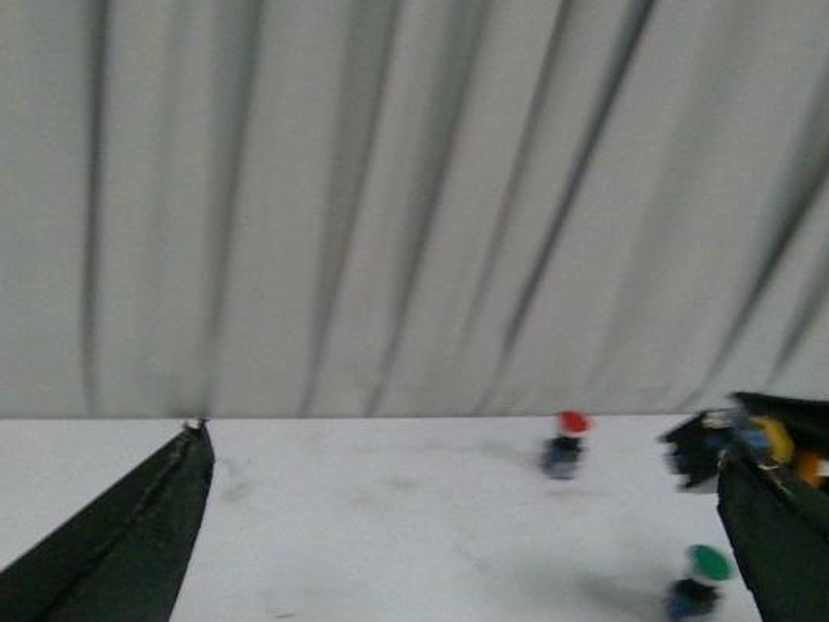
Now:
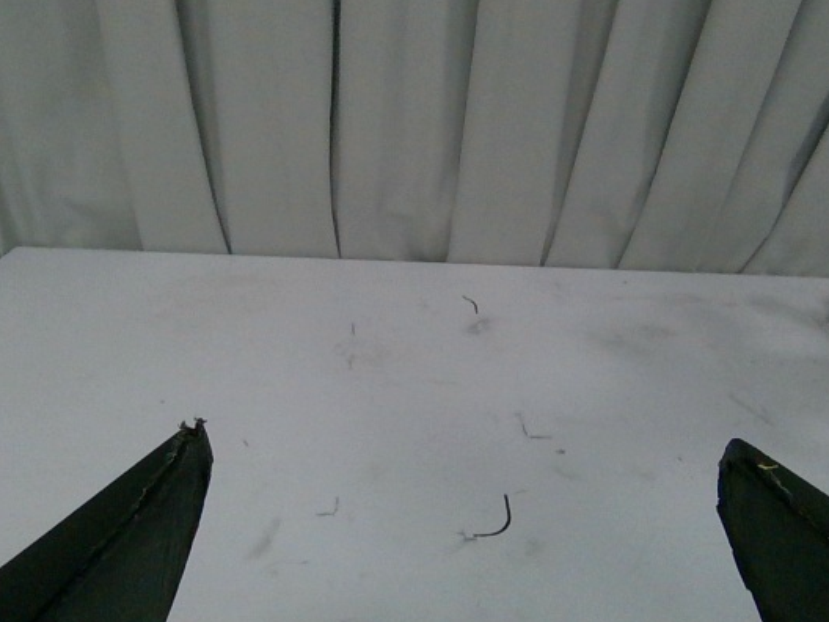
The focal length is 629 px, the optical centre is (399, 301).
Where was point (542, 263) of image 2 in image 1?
[301, 415]
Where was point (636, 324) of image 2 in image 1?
[383, 477]
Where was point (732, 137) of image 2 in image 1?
[457, 313]
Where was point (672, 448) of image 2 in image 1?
[406, 611]
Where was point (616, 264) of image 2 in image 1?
[369, 413]
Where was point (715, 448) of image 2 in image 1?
[439, 607]
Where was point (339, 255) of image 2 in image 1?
[92, 414]
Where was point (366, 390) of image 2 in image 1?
hidden
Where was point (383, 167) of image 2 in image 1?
[141, 333]
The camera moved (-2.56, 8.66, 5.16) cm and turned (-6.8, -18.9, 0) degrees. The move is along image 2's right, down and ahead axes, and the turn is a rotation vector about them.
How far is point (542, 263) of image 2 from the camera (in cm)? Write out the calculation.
Same point in image 1: (301, 415)
Lens distortion: small
With the camera's turn undone = (301, 415) rotated by (6.8, 18.9, 0) degrees = (511, 339)
Parallax in y = 339 − 263 = 76 px
Pixels from centre = 339 − 301 = 38 px
Depth = (focal length × move down − pixels from centre × move ahead) ÷ parallax = (629 × 8.66 − 38 × 5.16) ÷ 76 = (5447.14 − 196.08) ÷ 76 = 5251.06 ÷ 76 = 69.1 cm
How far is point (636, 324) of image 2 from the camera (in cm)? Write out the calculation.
Same point in image 1: (383, 477)
Lens distortion: small
With the camera's turn undone = (383, 477) rotated by (6.8, 18.9, 0) degrees = (594, 404)
Parallax in y = 404 − 324 = 80 px
Pixels from centre = 404 − 301 = 103 px
Depth = (focal length × move down − pixels from centre × move ahead) ÷ parallax = (629 × 8.66 − 103 × 5.16) ÷ 80 = (5447.14 − 531.48) ÷ 80 = 4915.66 ÷ 80 = 61.4 cm
